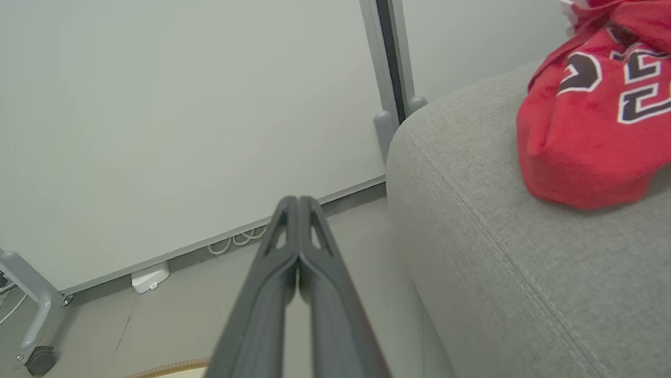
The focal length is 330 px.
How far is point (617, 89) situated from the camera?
8.82 inches

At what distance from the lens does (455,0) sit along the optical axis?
0.640 meters

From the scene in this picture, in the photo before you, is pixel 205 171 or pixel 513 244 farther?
pixel 205 171

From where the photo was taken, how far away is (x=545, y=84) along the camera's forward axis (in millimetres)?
280

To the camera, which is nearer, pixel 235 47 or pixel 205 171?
pixel 235 47

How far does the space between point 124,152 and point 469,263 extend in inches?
26.29

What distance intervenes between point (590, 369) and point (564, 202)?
10.3 cm

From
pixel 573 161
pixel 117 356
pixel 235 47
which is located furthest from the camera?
pixel 117 356

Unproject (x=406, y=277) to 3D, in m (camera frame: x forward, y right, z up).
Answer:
(0.658, 0.136, -0.172)

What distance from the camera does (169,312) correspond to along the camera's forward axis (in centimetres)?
73.6

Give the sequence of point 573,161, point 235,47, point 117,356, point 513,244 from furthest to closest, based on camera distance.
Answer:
point 117,356
point 235,47
point 513,244
point 573,161

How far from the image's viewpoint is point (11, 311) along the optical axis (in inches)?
35.29

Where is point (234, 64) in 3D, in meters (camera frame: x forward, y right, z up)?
(0.602, -0.192, 0.235)

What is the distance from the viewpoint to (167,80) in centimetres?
58.7

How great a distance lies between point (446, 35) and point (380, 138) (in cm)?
24.0

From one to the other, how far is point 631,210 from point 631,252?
0.032m

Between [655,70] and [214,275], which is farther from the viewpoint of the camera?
[214,275]

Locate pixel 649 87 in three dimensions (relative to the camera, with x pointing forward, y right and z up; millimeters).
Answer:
(218, 199, 64)

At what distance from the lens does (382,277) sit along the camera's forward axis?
0.672m

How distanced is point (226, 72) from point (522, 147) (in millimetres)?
525

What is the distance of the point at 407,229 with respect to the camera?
41.3cm

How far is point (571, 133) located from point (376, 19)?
0.497 metres

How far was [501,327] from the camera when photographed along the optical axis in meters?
0.236
